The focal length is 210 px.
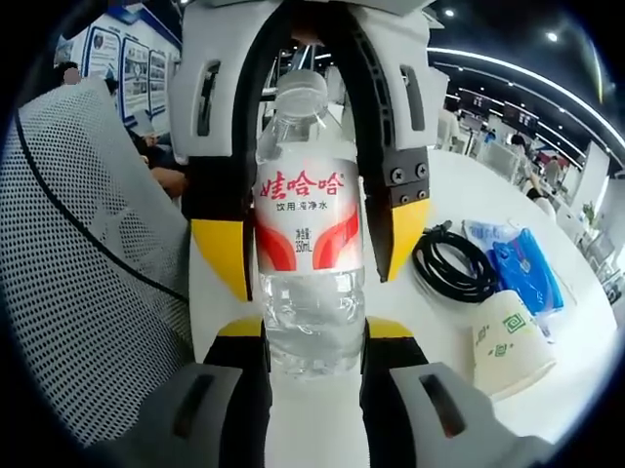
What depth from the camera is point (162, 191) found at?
181mm

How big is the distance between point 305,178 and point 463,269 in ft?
0.717

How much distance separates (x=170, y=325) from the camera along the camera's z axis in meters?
0.121

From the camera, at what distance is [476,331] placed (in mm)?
117

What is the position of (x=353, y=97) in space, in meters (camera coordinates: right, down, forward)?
(0.015, -0.054, 0.070)

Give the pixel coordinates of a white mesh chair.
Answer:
[78,263]

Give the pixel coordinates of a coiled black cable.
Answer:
[451, 268]

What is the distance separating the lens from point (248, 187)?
68mm

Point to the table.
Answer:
(430, 195)

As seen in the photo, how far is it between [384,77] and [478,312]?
217mm

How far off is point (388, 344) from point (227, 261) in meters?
0.075

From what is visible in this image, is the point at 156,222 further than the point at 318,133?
Yes

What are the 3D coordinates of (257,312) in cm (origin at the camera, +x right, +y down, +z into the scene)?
(-4.4, 6.3, 14.5)

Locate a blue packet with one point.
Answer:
(522, 273)

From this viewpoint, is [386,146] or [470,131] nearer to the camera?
[386,146]

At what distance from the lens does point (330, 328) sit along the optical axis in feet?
0.284

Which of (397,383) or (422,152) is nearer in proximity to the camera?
(397,383)

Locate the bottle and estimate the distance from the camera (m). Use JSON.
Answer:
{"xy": [311, 283], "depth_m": 0.085}

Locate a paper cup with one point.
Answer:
(508,341)

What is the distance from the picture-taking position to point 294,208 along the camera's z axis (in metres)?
0.082

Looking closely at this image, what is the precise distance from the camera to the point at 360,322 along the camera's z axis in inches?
3.72

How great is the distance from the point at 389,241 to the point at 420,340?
4.31 inches

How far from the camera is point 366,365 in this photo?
0.069m
